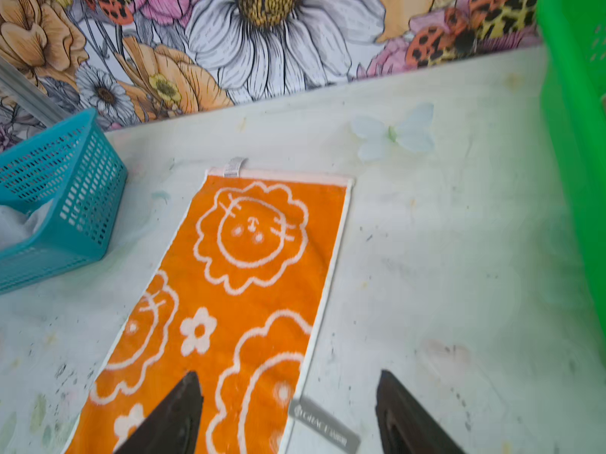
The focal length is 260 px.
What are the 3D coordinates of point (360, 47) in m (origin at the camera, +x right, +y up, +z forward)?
(0.085, 0.254, 0.407)

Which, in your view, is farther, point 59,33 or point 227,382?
point 59,33

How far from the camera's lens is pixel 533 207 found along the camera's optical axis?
251mm

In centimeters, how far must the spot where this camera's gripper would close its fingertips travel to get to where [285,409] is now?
16.5

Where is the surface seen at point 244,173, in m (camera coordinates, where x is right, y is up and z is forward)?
(-0.091, 0.075, 0.389)

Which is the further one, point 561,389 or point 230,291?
point 230,291

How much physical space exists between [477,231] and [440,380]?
0.13 metres

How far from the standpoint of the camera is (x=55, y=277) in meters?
0.41

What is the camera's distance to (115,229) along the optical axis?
416 mm

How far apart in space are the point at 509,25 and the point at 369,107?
0.629 ft

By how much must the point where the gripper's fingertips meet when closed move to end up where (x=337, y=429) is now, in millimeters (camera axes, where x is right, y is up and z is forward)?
(35, -104, 115)

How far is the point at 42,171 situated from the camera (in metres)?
0.48

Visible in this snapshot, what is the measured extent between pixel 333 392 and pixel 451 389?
0.09m

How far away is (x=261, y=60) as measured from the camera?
17.56 inches

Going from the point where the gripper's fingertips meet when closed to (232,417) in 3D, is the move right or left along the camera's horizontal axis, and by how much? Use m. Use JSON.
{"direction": "left", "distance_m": 0.061}

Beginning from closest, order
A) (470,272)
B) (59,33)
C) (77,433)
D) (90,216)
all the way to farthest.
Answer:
(470,272) < (77,433) < (90,216) < (59,33)

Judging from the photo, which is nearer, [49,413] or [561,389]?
[561,389]

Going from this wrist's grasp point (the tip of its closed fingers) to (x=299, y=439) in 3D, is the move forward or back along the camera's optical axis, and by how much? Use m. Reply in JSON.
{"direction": "forward", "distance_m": 0.119}

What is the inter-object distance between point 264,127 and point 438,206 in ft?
0.95

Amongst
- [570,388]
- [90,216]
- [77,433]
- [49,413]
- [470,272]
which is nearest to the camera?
[570,388]

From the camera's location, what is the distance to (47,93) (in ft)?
1.93

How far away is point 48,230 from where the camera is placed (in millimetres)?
295

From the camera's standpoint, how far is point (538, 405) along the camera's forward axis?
0.18 meters

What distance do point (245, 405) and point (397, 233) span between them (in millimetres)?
220

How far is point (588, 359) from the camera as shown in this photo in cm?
19.0

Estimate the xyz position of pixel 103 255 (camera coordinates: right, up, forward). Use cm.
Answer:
(-32.2, -4.3, 38.8)
